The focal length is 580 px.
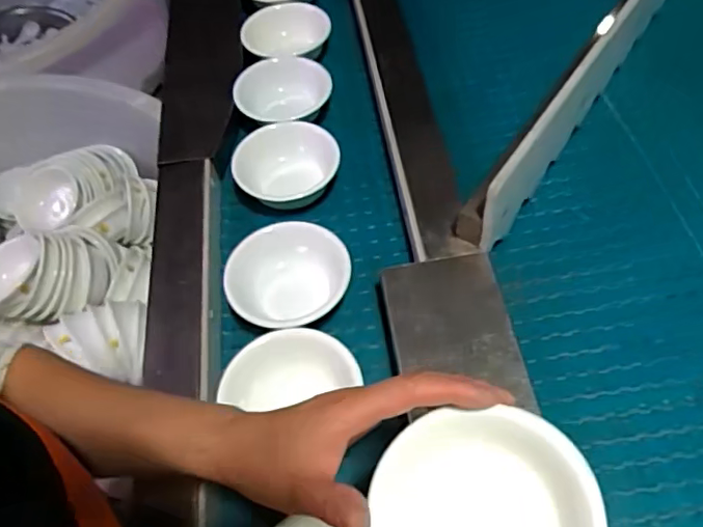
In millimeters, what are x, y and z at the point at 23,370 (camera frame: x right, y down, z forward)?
(-212, 69, 381)

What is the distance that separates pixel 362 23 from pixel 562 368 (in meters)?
0.484

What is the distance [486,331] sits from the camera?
0.477m

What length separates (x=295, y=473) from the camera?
0.958ft

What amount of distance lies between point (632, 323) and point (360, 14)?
1.638 feet

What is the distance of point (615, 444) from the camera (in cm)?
46.1

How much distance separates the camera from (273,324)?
50.2 centimetres

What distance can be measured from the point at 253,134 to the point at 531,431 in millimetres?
461

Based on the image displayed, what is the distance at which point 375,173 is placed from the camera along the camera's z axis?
0.643m

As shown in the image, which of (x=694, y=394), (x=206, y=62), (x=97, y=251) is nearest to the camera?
(x=694, y=394)

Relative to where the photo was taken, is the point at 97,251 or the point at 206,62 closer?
the point at 206,62

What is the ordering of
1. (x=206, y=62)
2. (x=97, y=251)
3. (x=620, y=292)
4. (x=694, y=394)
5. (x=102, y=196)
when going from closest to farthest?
(x=694, y=394) → (x=620, y=292) → (x=206, y=62) → (x=97, y=251) → (x=102, y=196)

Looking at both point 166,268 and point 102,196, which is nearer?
point 166,268

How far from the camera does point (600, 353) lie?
1.653 feet

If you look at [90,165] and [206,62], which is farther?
[90,165]

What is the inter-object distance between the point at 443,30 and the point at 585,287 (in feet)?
3.292

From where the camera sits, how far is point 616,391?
48.5 cm

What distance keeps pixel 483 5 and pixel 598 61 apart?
85.8 cm

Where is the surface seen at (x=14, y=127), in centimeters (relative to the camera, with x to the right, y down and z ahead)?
(-59.7, -24.2, 104.6)

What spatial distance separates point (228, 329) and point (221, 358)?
0.029 meters

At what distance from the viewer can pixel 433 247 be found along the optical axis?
533mm

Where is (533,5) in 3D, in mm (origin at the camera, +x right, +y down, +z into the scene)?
(398, -565, 1272)

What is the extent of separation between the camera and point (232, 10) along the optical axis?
31.06 inches
